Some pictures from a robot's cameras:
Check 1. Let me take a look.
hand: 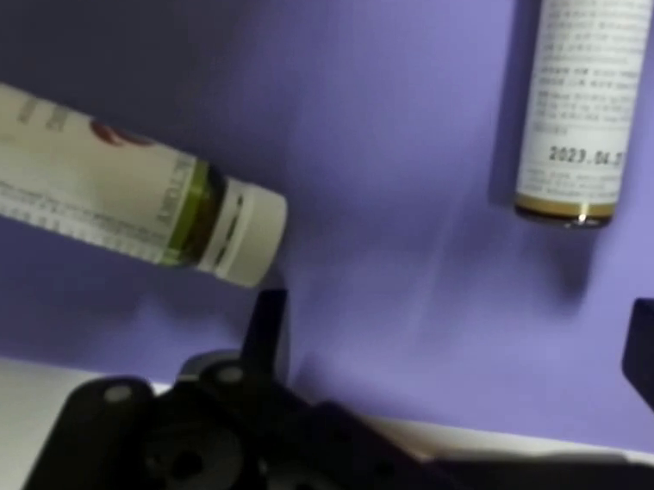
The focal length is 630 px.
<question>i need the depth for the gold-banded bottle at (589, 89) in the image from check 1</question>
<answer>~14.1 cm</answer>
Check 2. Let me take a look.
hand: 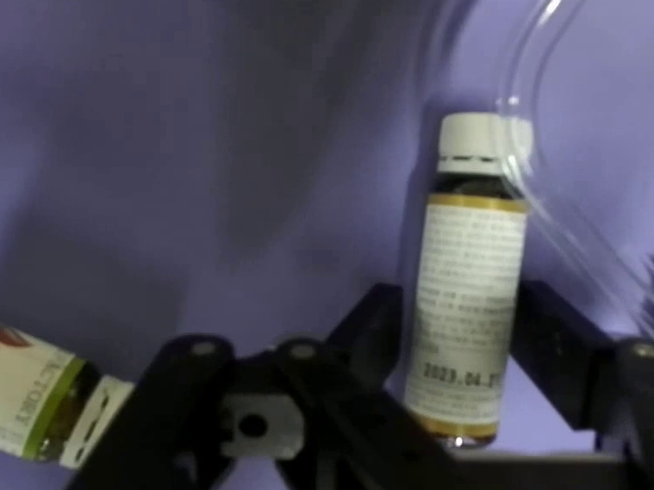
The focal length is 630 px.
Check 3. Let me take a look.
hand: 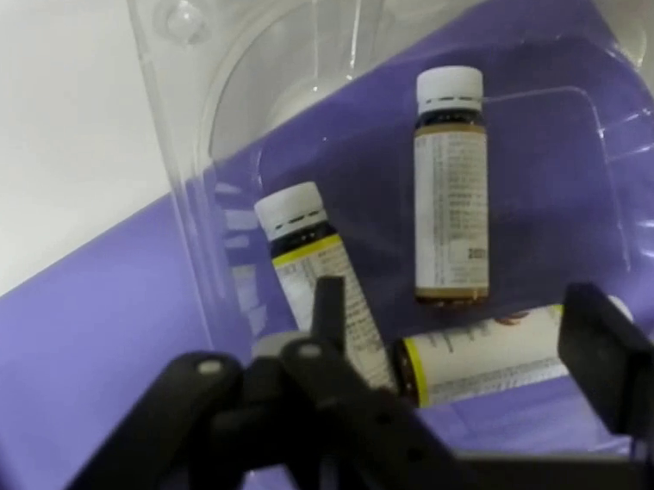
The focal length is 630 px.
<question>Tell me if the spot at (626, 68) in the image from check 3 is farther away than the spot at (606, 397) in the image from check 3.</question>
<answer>Yep</answer>
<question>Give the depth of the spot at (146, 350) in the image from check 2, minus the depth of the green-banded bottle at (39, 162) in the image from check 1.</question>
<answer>4.2 cm</answer>
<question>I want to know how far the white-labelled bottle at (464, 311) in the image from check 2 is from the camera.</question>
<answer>~14.6 cm</answer>
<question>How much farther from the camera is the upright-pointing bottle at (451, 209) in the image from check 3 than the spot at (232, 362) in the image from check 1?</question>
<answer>8.3 cm</answer>
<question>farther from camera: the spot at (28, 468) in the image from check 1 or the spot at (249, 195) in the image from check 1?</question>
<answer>The spot at (28, 468) in the image from check 1</answer>
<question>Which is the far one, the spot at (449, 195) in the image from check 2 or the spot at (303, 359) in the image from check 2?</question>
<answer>The spot at (449, 195) in the image from check 2</answer>
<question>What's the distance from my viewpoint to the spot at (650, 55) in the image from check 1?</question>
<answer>~16.7 cm</answer>
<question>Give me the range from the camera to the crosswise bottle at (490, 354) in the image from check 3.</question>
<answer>~20.2 cm</answer>
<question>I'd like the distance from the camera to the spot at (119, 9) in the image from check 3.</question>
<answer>~22.2 cm</answer>
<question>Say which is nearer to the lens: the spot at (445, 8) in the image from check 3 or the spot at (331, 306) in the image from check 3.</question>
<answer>The spot at (331, 306) in the image from check 3</answer>
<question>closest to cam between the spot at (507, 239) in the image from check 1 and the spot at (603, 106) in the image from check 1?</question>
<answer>The spot at (603, 106) in the image from check 1</answer>
